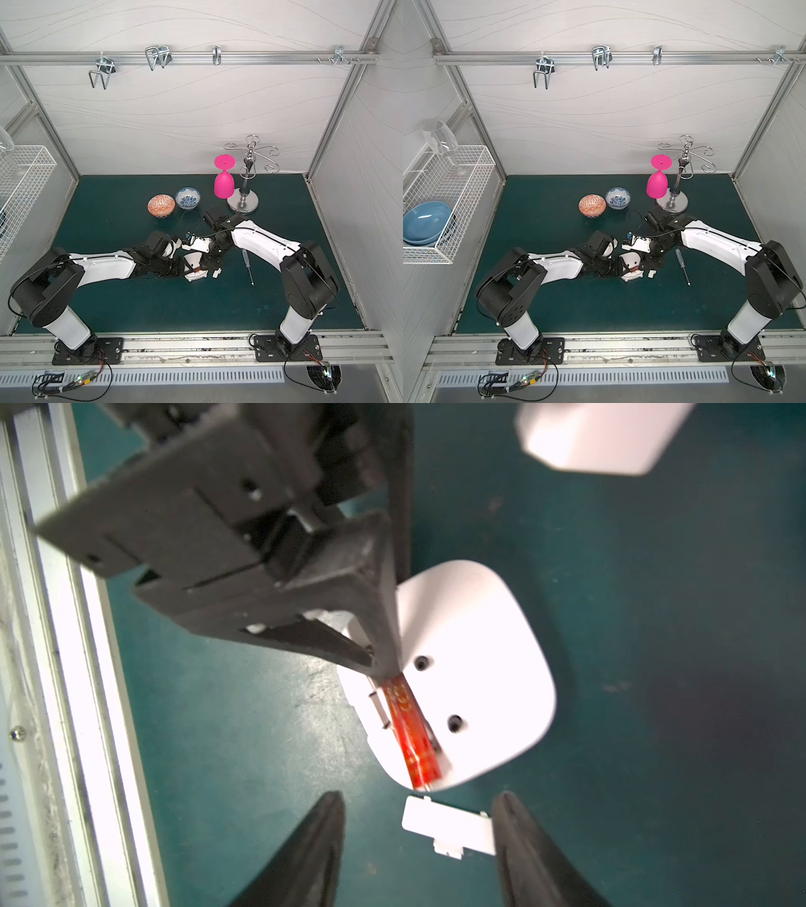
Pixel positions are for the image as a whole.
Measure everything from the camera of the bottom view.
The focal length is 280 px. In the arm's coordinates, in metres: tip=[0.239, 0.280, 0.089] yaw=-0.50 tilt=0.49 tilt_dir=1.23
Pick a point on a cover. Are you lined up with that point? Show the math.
Cover: at (450, 824)
Spot straight below the gripper: (426, 764)
Error right in the image ≈ 0.014 m
Error up in the image ≈ -0.046 m
Image right, in the arm's axes = (cos(yaw), sin(yaw)) = (cos(-0.50), sin(-0.50)) = (0.878, -0.479)
Image up, in the arm's axes = (-sin(yaw), cos(yaw)) = (0.479, 0.878)
Move = error right × image right + error up × image up = 0.014 × (0.878, -0.479) + (-0.046) × (0.479, 0.878) = (-0.010, -0.047) m
Goal = tip + move = (0.239, 0.280) + (-0.010, -0.047) = (0.229, 0.233) m
Length of the move = √((-0.010)² + (-0.047)²) = 0.048 m
Lined up (within 0.02 m)? 0.048 ≥ 0.02, so no
